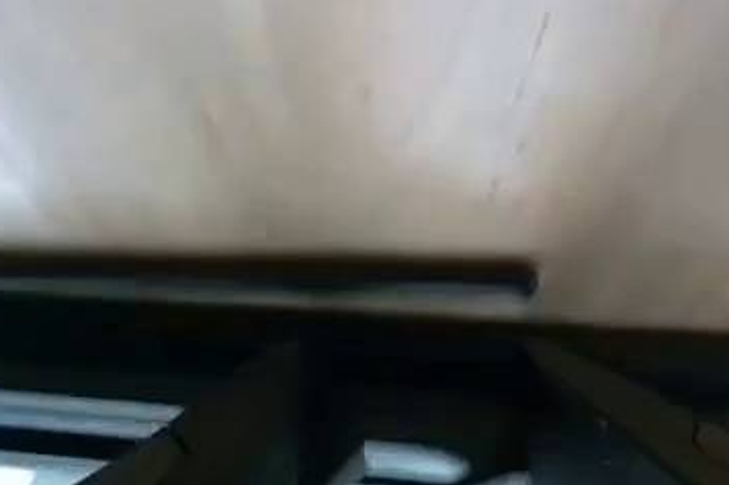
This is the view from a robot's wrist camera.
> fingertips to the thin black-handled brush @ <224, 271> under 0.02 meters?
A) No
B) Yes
A
